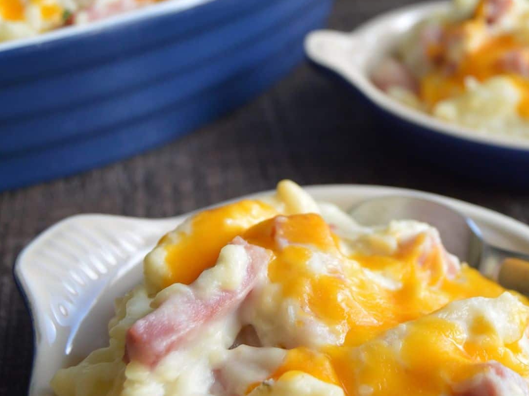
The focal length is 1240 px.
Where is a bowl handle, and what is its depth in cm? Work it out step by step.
Position in the image: (76, 266)
Edges: (29, 307), (171, 221)
Size in pixels = √((171 − 29)² + (307 − 221)²) = 166 px
Actual size ≈ 4.1 cm
Distance from the camera = focal length × actual size ÷ size in pixels = 1240 × 4.1 ÷ 166 = 30.6 cm
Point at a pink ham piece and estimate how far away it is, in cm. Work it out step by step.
Position in the image: (189, 312)
Edges: (125, 357), (269, 257)
Size in pixels = √((269 − 125)² + (357 − 257)²) = 175 px
Actual size ≈ 3.6 cm
Distance from the camera = focal length × actual size ÷ size in pixels = 1240 × 3.6 ÷ 175 = 25.5 cm
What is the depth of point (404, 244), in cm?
29.1
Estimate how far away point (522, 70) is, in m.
0.42
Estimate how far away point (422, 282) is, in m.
0.28
